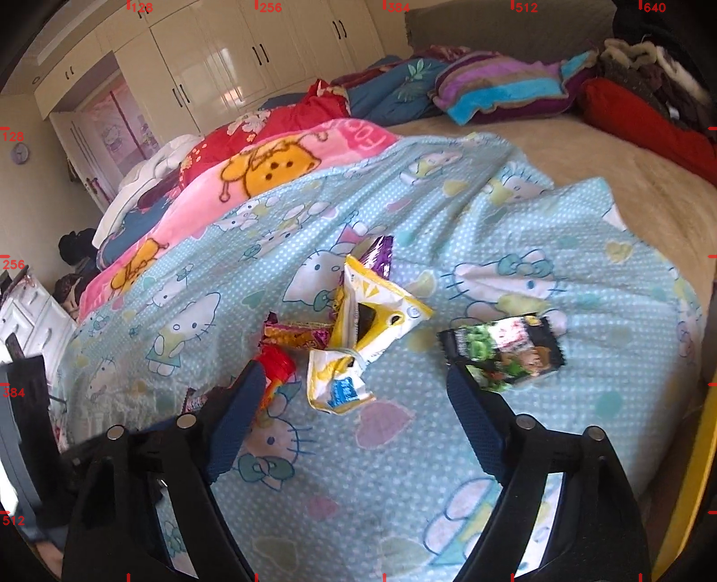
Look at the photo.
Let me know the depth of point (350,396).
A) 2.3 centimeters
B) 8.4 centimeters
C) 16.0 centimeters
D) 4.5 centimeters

C

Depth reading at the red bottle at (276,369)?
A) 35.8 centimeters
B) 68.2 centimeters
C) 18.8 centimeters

C

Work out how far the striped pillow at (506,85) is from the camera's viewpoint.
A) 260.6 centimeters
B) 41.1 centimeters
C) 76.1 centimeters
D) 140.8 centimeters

B

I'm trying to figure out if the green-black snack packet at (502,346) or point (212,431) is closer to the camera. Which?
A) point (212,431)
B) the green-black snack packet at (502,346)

A

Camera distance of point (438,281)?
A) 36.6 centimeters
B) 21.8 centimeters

B

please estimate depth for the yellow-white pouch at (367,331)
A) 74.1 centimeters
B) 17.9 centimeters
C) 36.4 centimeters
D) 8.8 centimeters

B

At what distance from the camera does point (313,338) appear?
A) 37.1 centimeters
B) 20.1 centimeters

B

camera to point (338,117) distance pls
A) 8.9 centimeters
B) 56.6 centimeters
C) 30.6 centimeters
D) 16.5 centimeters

B

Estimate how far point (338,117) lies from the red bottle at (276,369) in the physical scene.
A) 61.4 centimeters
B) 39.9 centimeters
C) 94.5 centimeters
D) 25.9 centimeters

A

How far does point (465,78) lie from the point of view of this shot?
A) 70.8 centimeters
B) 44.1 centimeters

B

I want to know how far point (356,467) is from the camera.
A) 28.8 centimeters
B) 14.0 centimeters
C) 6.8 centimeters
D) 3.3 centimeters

B

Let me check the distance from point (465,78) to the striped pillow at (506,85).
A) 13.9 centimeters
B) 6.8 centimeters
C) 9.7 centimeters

C

